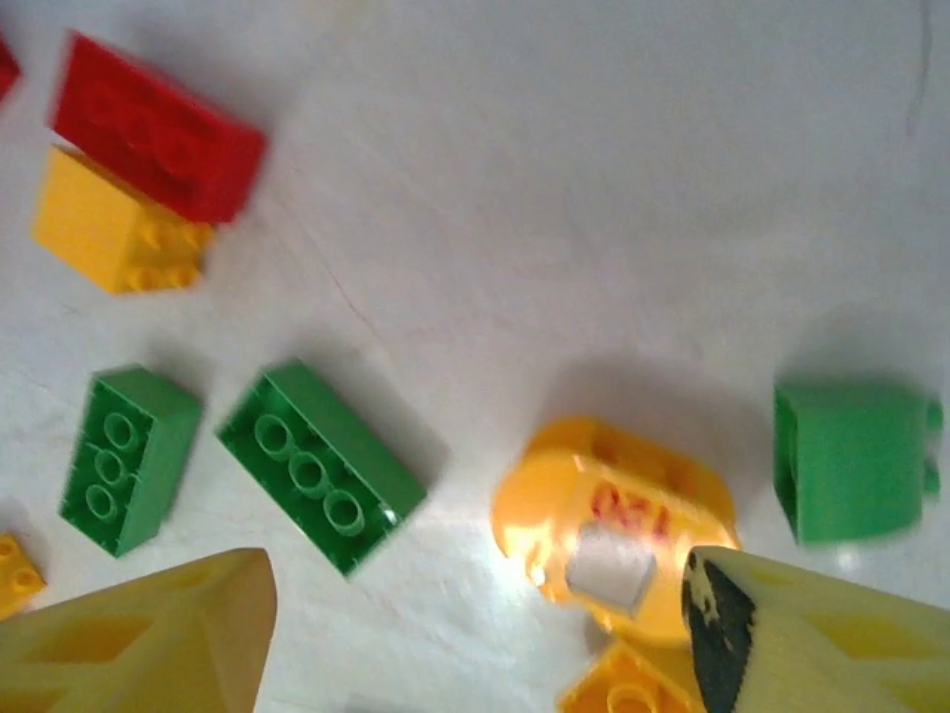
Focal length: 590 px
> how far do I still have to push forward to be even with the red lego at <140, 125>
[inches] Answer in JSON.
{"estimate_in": 4.8}
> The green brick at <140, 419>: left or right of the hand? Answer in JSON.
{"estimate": "left"}
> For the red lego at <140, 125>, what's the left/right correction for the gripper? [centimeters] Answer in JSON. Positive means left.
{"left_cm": 10.2}
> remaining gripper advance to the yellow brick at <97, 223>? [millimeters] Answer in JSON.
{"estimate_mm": 108}
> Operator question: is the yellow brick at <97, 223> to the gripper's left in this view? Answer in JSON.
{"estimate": true}
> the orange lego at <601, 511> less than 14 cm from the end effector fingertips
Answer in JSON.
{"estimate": true}
